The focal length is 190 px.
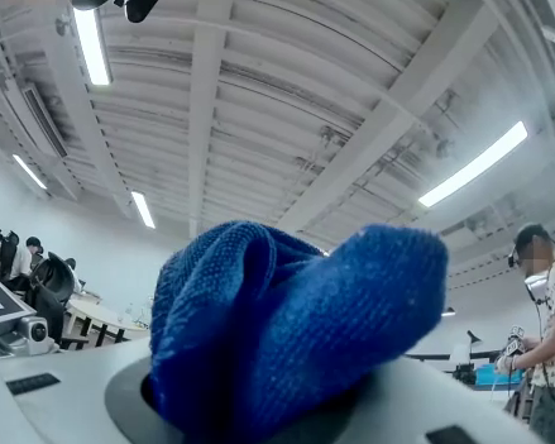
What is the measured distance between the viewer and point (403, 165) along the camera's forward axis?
1.877 metres

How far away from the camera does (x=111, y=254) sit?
274.0 cm

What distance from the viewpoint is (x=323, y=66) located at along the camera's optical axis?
49.19 inches

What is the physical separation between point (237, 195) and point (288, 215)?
787 millimetres

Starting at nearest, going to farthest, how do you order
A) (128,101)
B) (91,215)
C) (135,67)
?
1. (135,67)
2. (128,101)
3. (91,215)

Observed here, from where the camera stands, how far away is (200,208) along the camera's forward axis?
2.754m

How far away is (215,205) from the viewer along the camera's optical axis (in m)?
2.870

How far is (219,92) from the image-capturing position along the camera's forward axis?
145.0cm

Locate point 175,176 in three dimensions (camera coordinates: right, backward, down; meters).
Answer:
(-1.469, -2.478, -0.681)

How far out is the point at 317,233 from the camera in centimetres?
318.9

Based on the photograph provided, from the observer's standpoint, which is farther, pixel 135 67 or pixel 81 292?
pixel 81 292

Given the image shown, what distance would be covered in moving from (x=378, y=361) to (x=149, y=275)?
3.854 meters

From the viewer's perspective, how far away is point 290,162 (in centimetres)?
207.6

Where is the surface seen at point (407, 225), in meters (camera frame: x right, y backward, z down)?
(1.910, -2.629, 0.048)

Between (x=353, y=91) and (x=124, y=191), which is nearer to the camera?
(x=353, y=91)

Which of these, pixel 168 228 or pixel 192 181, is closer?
pixel 192 181

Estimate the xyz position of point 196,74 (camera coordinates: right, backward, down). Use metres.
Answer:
(-0.558, -1.142, -1.129)

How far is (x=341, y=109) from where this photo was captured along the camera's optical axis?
60.74 inches

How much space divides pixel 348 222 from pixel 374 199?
570mm

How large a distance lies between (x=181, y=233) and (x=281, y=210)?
2.084 metres

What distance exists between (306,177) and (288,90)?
3.311ft

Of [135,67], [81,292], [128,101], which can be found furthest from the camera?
[81,292]

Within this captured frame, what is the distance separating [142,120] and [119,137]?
571 millimetres
